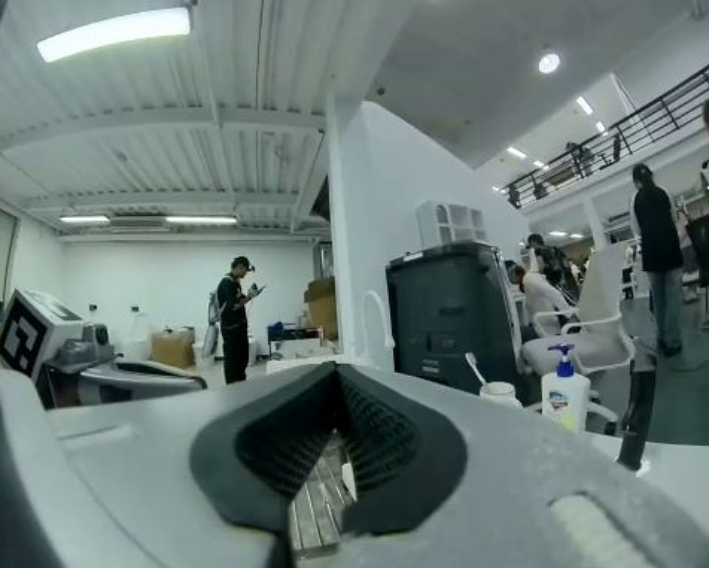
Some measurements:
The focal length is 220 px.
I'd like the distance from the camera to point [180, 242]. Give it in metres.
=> roughly 3.71 m
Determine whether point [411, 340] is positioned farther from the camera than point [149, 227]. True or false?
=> false
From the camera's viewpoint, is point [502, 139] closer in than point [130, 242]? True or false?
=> false
